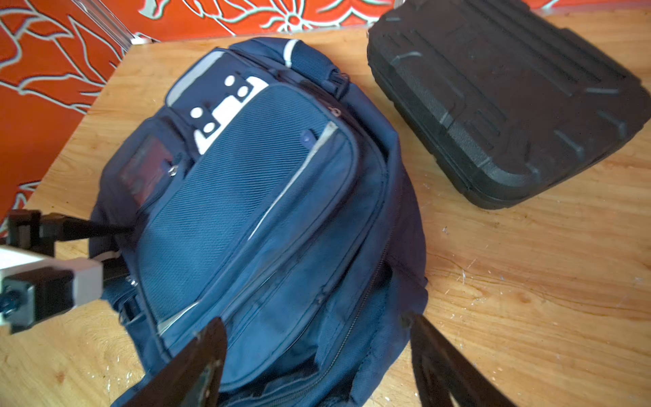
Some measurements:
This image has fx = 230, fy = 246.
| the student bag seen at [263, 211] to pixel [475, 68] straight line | 9.2 inches |
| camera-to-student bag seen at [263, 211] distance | 7.6 inches |
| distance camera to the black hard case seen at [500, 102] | 7.8 inches |
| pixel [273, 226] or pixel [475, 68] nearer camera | Pixel [273, 226] |
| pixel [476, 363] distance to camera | 7.6 inches |
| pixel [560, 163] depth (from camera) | 6.7 inches |
